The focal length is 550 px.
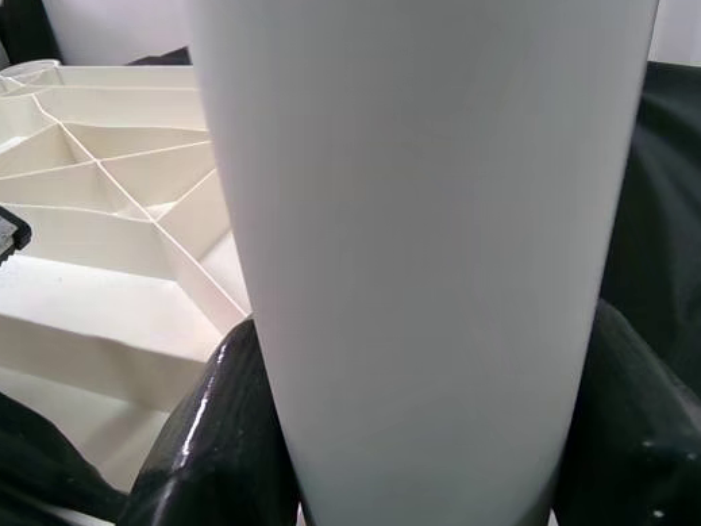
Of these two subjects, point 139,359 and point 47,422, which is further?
point 139,359

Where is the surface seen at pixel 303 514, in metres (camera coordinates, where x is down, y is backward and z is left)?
(0.032, -0.070, 0.006)

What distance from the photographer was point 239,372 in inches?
2.66

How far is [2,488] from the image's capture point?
0.153m

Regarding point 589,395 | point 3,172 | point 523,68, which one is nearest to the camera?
point 523,68

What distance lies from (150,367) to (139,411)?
19 millimetres

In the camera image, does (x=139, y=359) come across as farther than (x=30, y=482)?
Yes

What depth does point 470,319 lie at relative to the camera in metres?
0.051

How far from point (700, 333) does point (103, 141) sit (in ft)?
1.381

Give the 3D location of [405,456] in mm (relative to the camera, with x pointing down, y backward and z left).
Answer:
(20, -56, -6)

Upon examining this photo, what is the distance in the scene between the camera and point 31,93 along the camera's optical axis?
1.575ft

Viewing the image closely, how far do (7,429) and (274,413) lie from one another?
0.127m

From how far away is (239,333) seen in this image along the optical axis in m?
0.075

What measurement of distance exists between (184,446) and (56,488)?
12.5 centimetres

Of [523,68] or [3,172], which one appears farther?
[3,172]

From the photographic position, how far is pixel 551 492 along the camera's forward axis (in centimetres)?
6.7

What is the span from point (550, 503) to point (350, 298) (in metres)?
0.040

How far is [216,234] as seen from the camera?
0.325 meters

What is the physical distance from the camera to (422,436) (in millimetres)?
55

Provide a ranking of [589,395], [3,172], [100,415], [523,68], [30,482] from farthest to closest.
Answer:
1. [3,172]
2. [100,415]
3. [30,482]
4. [589,395]
5. [523,68]

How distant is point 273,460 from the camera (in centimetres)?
6.3

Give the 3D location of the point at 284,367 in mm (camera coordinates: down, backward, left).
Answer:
(11, -57, 7)
